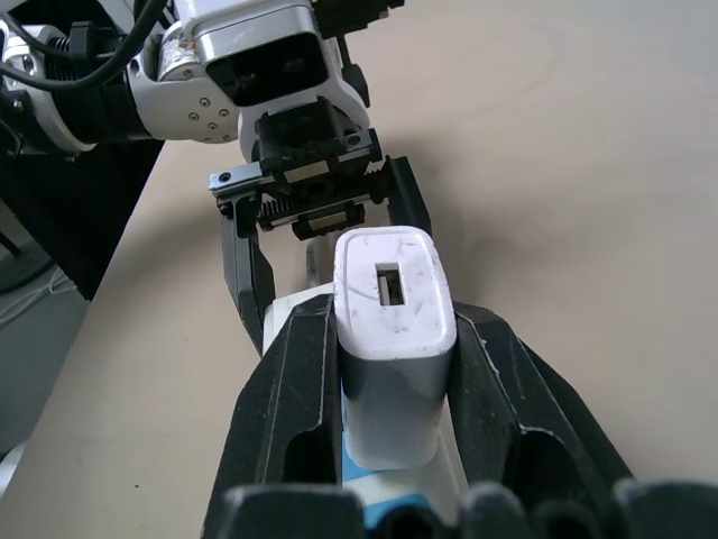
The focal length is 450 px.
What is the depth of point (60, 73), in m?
0.23
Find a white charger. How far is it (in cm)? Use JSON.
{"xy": [388, 338], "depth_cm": 8.1}
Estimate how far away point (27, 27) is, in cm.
23.3
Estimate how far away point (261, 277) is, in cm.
17.7
